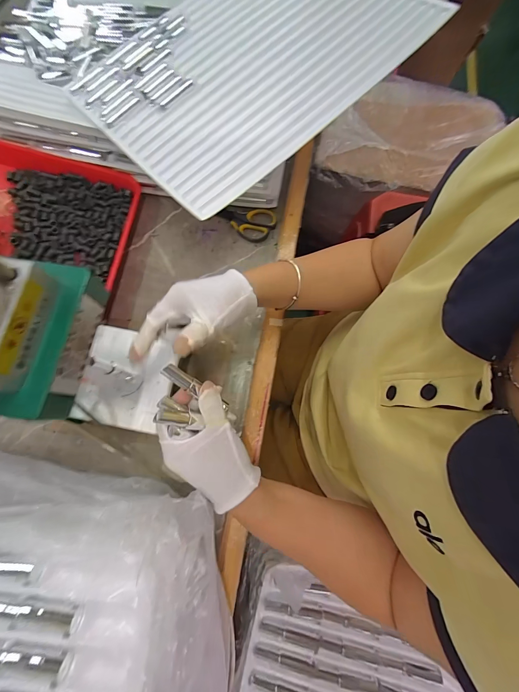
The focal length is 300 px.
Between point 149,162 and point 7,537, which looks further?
point 149,162

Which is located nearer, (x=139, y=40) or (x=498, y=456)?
(x=498, y=456)

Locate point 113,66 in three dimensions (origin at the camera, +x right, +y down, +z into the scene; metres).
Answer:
(-0.215, -0.412, 0.399)

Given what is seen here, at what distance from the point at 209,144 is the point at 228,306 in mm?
252

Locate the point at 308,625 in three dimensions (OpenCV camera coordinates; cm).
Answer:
(6.4, 37.3, 44.1)

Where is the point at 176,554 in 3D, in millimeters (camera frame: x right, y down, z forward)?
(-75, 182, 282)

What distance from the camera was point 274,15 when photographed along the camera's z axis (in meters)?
0.415

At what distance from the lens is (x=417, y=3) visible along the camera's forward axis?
1.352 ft

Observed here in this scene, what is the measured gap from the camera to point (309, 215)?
969mm

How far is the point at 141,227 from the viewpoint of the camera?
0.501m

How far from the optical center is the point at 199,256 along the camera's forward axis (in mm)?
484

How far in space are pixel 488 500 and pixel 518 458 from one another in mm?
29

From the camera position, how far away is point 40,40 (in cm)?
44.4

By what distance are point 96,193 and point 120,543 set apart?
1.646 ft

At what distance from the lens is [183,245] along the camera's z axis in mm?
490

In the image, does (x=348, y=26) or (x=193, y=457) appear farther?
(x=348, y=26)

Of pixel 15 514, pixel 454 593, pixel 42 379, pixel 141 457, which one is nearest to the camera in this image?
pixel 42 379

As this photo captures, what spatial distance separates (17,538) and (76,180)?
498 millimetres

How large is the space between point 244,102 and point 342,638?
75.2cm

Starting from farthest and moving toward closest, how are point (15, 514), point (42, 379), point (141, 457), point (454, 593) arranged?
point (141, 457) > point (15, 514) > point (454, 593) > point (42, 379)

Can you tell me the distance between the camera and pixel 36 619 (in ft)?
0.891

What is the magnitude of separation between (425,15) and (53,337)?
652 mm

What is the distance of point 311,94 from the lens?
0.394 meters
